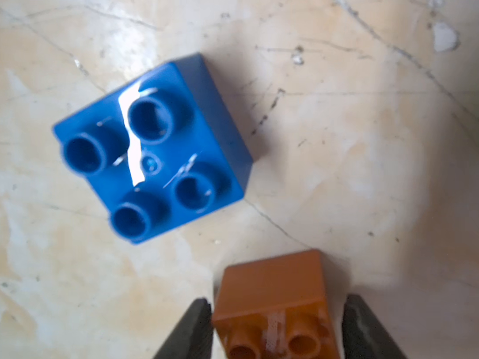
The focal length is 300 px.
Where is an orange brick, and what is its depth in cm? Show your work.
Position in the image: (272, 323)
Edges: (221, 342), (331, 321)
Apparent size = √((331 - 221)² + (342 - 321)²) = 112 px
Actual size ≈ 3.0 cm
Depth = focal length × actual size / apparent size = 300 × 3.0 / 112 = 8.0 cm
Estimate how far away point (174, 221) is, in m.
0.072
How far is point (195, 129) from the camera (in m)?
0.063
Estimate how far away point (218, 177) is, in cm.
6.8
